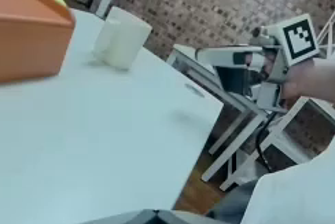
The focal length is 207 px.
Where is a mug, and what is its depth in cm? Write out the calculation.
Pixel: (121, 39)
Opposite edges: (101, 32), (139, 50)
Span in the image = √((139 − 101)² + (50 − 32)²) = 42 px
Physical span ≈ 8.0 cm
Depth = focal length × physical span / span in the image = 207 × 8.0 / 42 = 39.4 cm
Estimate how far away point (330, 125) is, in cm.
156.5
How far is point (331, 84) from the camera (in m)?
0.273
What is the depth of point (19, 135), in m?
0.154
